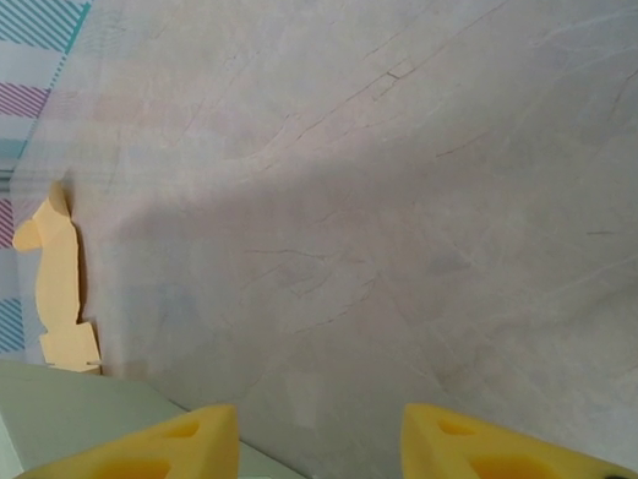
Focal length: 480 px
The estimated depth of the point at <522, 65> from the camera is 12 centimeters.
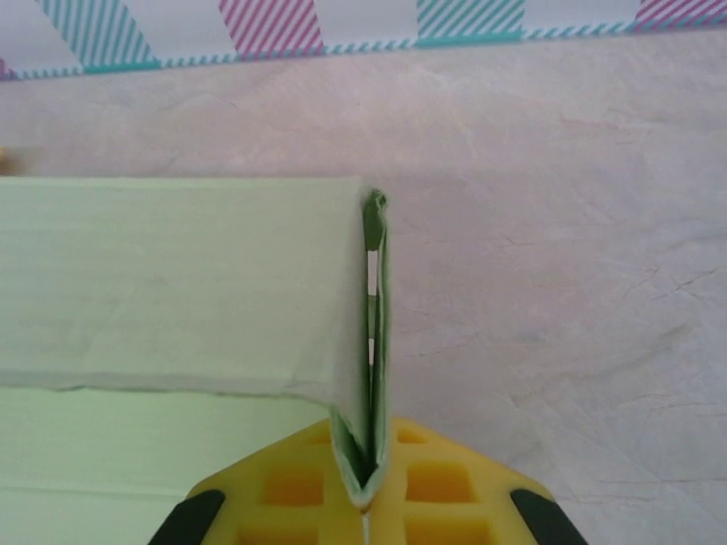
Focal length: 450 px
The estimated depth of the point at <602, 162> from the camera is 28 centimeters.
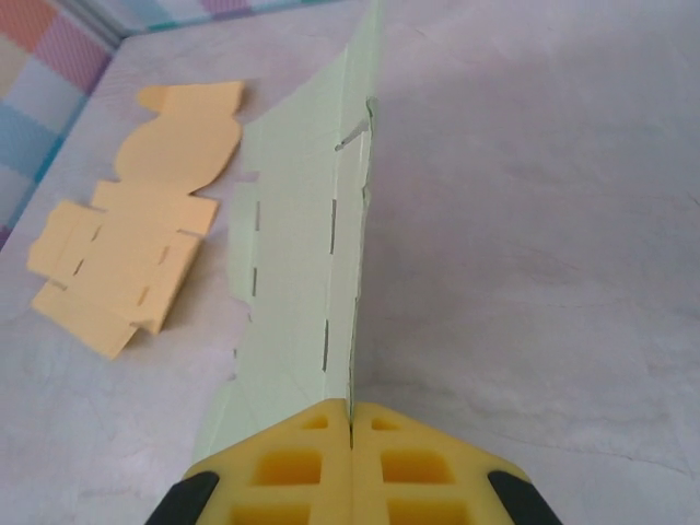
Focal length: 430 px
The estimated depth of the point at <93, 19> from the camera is 71 centimeters.
